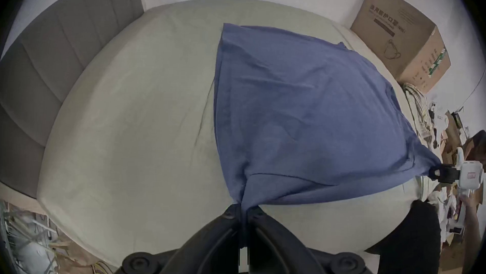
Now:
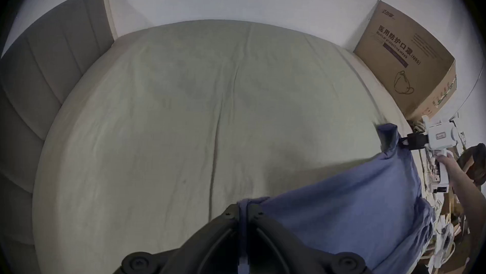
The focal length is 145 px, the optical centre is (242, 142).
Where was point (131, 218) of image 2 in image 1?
[171, 68]
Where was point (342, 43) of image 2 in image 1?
[339, 19]
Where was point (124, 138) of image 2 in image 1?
[171, 43]
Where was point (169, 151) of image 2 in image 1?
[202, 44]
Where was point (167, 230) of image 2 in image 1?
[195, 69]
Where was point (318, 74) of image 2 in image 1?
[304, 28]
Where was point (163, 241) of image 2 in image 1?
[190, 73]
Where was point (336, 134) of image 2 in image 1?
[309, 51]
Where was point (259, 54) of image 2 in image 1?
[260, 15]
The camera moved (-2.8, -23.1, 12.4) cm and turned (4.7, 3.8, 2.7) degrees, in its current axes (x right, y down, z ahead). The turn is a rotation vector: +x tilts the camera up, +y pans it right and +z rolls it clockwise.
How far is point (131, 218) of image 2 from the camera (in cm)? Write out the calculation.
In image 1: (171, 68)
Lens distortion: too large to triangulate
Depth ≈ 13.8 cm
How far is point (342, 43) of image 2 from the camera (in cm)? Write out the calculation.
In image 1: (339, 19)
Lens distortion: too large to triangulate
Depth ≈ 65.3 cm
